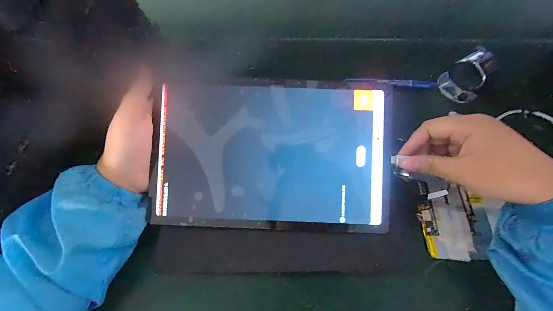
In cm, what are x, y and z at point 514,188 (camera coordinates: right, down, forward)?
(21.1, 2.9, 21.2)

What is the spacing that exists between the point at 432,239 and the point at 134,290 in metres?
0.313

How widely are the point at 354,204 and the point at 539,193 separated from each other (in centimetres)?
14.2

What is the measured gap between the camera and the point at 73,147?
10.71 inches

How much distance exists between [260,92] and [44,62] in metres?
0.219

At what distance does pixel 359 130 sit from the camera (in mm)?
240

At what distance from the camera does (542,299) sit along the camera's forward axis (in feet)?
0.626

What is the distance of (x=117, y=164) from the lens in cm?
21.8

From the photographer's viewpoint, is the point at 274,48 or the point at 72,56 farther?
the point at 274,48

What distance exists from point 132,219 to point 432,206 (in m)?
0.309

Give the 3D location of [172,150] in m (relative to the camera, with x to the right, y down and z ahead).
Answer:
(-0.106, -0.005, 0.244)

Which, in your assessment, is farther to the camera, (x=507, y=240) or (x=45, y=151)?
(x=45, y=151)

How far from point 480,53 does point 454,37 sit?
0.064m

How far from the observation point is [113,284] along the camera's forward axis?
0.795 feet

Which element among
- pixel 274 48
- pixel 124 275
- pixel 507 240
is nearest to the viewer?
pixel 507 240

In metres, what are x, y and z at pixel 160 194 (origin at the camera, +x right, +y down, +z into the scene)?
(-0.117, 0.040, 0.242)

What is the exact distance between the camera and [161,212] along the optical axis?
24.1 cm

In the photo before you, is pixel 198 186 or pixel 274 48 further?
pixel 274 48

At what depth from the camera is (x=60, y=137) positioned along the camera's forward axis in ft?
0.850

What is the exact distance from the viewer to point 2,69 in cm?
21.1

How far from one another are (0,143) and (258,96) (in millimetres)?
234

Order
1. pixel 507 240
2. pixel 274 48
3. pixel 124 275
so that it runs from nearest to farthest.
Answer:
pixel 507 240, pixel 124 275, pixel 274 48

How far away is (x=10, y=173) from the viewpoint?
219 millimetres
